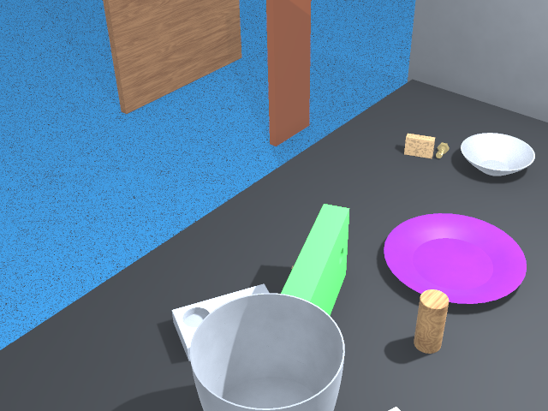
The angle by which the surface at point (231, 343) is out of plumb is 7 deg.
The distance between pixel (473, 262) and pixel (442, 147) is 13 inches.
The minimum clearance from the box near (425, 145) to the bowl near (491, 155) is 2 inches.
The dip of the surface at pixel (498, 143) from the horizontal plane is 45 deg.
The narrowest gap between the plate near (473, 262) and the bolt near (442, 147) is 8 inches.
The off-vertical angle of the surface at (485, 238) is 70 deg.
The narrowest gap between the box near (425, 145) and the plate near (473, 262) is 8 inches.
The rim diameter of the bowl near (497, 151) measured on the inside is 5 inches.
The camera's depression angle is 36 deg.
